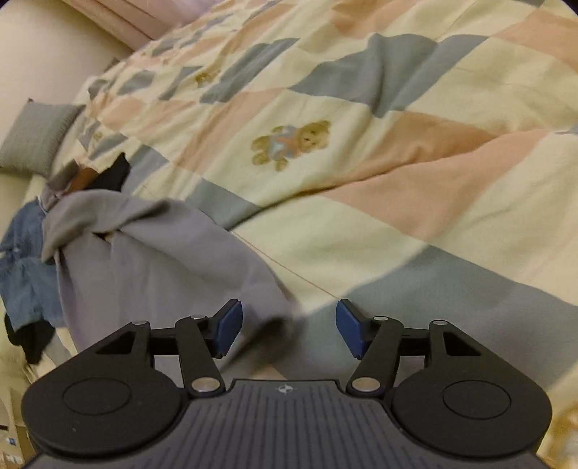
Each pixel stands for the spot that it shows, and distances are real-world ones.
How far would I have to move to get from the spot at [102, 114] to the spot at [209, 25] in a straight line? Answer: It comes to 45.3 centimeters.
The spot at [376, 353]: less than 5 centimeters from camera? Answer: Nope
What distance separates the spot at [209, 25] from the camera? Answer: 57.1 centimeters from the camera.
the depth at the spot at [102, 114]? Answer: Looks like 67.0 centimeters.
